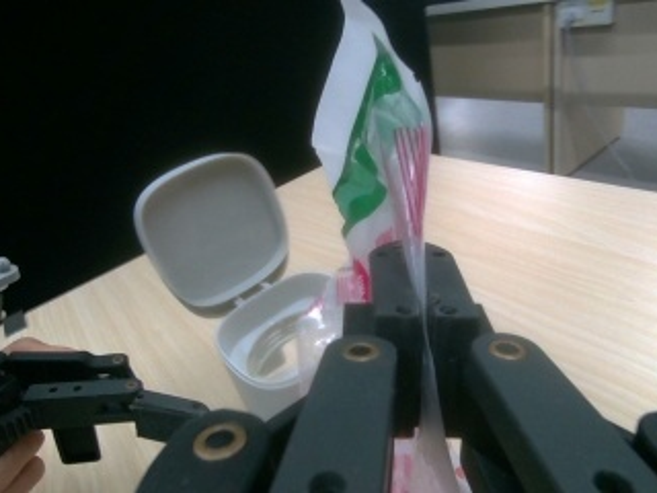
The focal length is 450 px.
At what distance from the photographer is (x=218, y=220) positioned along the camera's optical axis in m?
0.24

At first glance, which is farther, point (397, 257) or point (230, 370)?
point (230, 370)

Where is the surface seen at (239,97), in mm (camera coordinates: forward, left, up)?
(808, 157, 265)

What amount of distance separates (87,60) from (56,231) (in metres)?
0.26

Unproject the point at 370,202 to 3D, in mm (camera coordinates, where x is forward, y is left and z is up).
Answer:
(137, -13, 14)

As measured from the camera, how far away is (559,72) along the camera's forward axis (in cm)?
146.9

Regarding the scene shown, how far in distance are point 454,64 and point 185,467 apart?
1.99 meters

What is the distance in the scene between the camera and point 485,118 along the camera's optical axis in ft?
7.63

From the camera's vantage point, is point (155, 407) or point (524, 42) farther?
point (524, 42)

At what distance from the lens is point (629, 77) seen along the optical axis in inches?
51.84

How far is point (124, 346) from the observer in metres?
0.43

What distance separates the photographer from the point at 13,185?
2.177ft

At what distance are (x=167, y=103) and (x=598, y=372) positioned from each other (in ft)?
2.35

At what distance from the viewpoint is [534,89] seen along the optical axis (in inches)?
61.97

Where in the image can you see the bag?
(382, 155)

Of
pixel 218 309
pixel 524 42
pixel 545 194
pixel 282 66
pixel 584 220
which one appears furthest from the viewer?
pixel 524 42

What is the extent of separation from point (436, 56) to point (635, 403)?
186.8 cm

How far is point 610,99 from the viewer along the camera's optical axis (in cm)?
139.7
